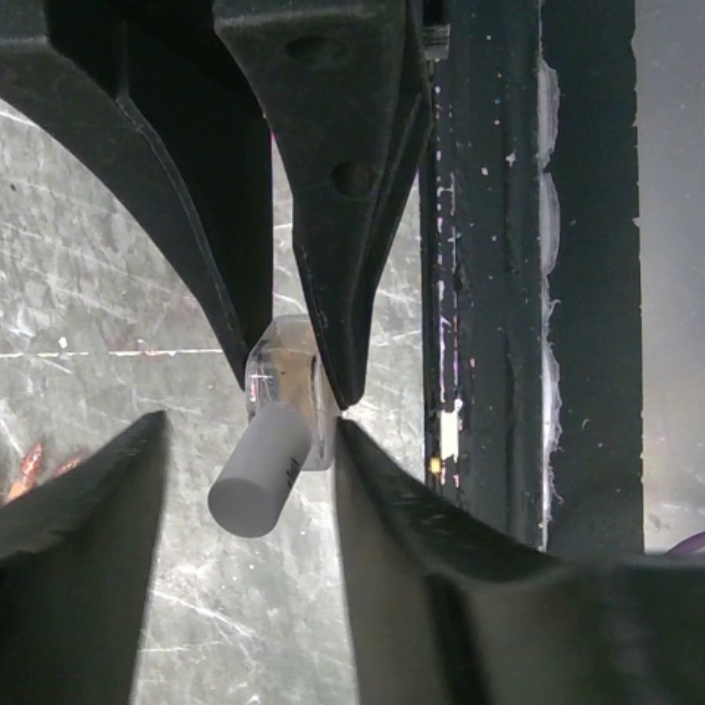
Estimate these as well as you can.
Hey, is the bottle more than 1 in away from the gripper's fingertips if you measure in a straight line? -> No.
Hey, the place where the small white cylindrical cap at x=250, y=491 is: how would the bottle at x=285, y=447 have to move to get there, in the camera's left/right, up/down and forward/back? Use inches. -> Left: 0.3 in, down: 0.3 in, back: 0.5 in.
